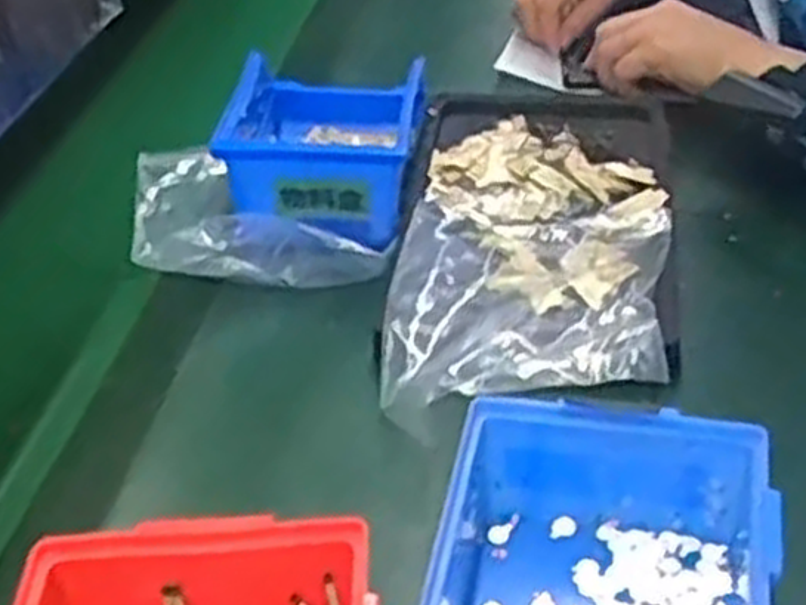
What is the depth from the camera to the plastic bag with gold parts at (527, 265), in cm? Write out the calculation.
Edges: (525, 106), (525, 394)
Physical size across the view ~ 15.6 cm
Apparent size = 394 - 106 = 288 px
Focal length ~ 1140 px
Depth = focal length * physical size / apparent size = 1140 * 15.6 / 288 = 61.8 cm
